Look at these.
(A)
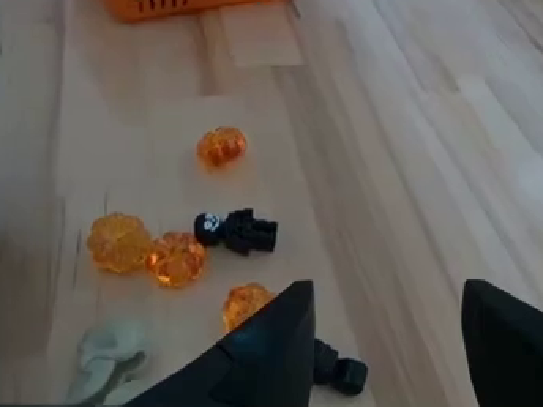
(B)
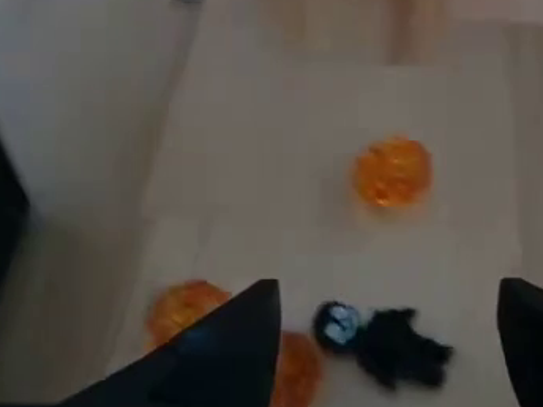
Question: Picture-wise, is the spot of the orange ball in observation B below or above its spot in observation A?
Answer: above

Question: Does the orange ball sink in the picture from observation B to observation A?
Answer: yes

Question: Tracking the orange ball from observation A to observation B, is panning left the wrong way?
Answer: yes

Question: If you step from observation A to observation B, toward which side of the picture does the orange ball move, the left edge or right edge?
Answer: right edge

